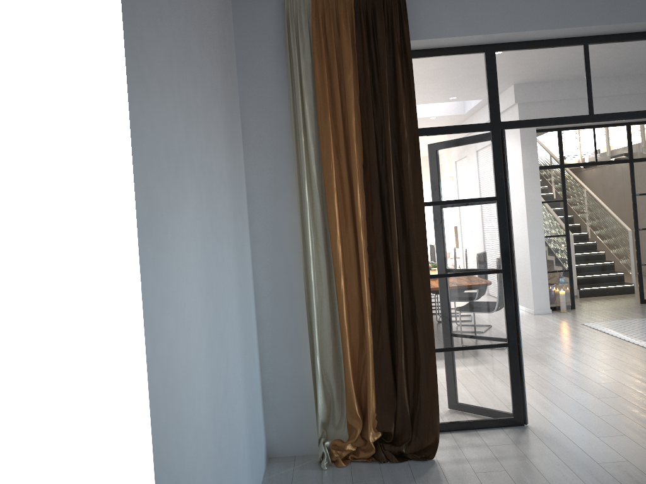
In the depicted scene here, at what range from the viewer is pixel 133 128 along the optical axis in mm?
1536

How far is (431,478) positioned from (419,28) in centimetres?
283

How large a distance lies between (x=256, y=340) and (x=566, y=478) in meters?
1.98

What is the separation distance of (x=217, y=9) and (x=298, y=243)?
1520 millimetres

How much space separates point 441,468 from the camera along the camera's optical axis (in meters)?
3.37

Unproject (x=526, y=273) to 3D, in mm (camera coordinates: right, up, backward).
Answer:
(3022, -691, -8307)

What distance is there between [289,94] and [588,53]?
2.13 m

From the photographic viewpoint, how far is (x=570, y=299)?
831 cm

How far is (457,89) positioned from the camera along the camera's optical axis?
155 inches

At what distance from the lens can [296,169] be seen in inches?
145

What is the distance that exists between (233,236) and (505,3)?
2.40 meters

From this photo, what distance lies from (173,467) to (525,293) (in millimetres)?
7603

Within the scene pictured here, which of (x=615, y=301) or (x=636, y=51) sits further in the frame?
(x=615, y=301)

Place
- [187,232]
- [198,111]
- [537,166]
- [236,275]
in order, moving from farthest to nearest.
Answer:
[537,166] → [236,275] → [198,111] → [187,232]

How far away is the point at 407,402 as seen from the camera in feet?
11.6

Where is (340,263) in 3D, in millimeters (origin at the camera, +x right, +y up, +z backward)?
(116, -235, -3606)

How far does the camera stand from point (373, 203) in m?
3.63

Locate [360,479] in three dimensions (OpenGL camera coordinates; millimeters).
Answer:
(222, -1494, -3306)

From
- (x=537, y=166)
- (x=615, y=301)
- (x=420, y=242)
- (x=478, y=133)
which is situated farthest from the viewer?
(x=615, y=301)

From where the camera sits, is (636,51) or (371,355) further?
(636,51)

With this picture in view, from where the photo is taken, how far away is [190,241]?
6.82 feet

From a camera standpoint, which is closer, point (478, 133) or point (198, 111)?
point (198, 111)

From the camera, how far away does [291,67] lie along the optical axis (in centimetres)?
370
